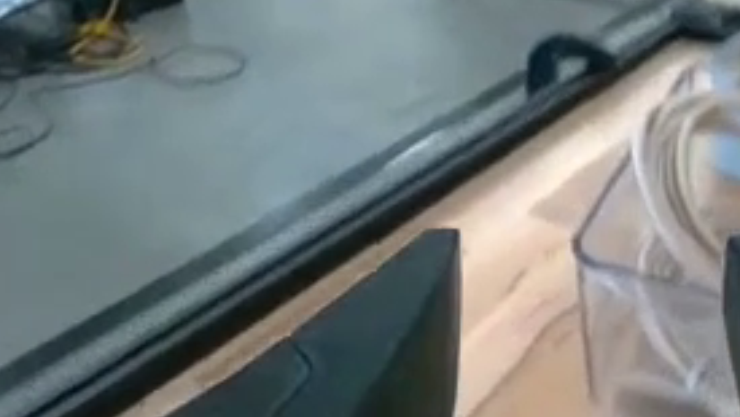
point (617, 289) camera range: 1.2 feet
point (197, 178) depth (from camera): 7.8 feet
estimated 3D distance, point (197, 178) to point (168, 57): 2.9 feet
